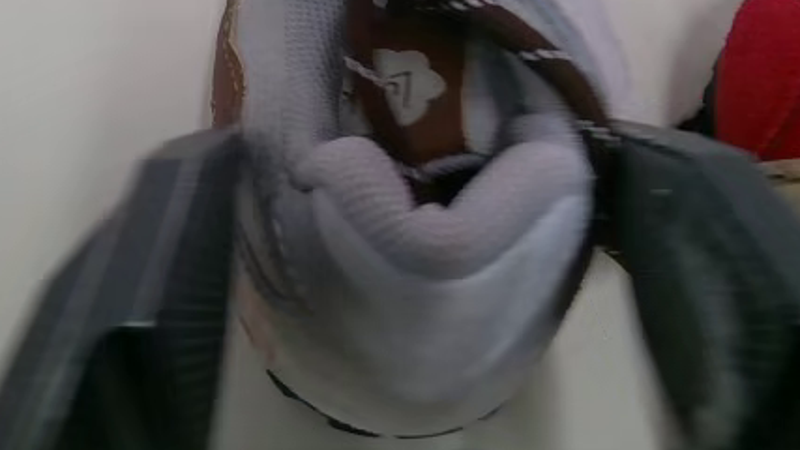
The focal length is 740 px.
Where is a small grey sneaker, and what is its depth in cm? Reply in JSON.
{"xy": [420, 74], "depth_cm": 9.6}
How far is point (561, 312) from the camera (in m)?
0.09
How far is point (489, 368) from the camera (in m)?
0.09
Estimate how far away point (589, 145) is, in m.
0.09
